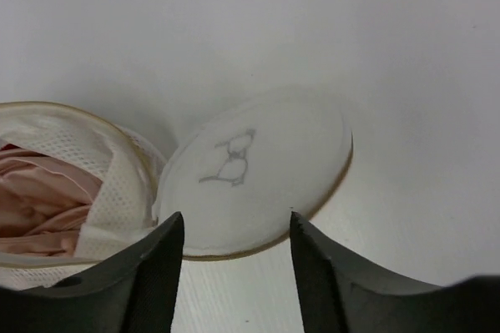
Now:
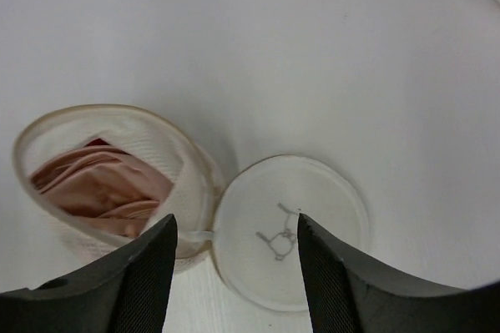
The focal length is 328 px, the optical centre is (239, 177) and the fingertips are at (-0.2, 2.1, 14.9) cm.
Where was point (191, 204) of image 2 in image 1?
[128, 202]
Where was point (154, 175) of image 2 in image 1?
[79, 175]
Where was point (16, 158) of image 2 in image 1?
out of view
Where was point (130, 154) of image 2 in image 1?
[46, 155]
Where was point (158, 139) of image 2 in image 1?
[78, 134]
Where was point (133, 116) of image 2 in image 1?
[45, 112]
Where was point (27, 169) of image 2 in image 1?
out of view
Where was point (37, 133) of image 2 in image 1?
out of view
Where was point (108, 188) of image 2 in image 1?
[30, 199]
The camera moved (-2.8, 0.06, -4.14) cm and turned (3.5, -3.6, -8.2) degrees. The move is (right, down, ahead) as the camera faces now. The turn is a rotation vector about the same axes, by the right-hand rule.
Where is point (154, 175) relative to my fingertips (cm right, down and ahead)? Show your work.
Same point in image 1: (79, 175)
Lens distortion: small
Corrected for the turn = (79, 175) rotated by (-3.5, 3.6, 8.2) degrees = (104, 174)
Disparity in x = 104 − 154 = -50 px
Pixels from centre = 104 − 239 = -135 px
Depth = (focal length × move right − pixels from centre × move ahead) ÷ disparity = (328 × (-2.8) − (-135) × (-4.14)) ÷ (-50) = (-918.4 − 558.9) ÷ (-50) = -1477.3 ÷ (-50) = 29.5 cm
Right of the camera = (x − centre x) × depth ÷ focal length = (154 − 239) × 29.5 ÷ 328 = -7.6 cm
Down from the camera = (y − centre y) × depth ÷ focal length = (175 − 177) × 29.5 ÷ 328 = -0.2 cm
From the fingertips = (right, down, depth) − fingertips = (-7.6, -0.2, 29.5) − (-0.2, 2.1, 14.9) = (-7.4, -2.3, 14.6) cm
If I closed now, would that point be between the fingertips? no
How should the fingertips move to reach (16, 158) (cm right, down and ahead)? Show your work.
Same point in image 1: out of view, so can't triangulate
Depth ≈ 27.9 cm
Right of the camera ≈ -19.3 cm
Down from the camera ≈ -1.6 cm
From the fingertips = (right, down, depth) − fingertips = (-19.3, -1.6, 27.9) − (-0.2, 2.1, 14.9) = (-19.1, -3.7, 13.0) cm
If I closed now, would that point be between the fingertips? no
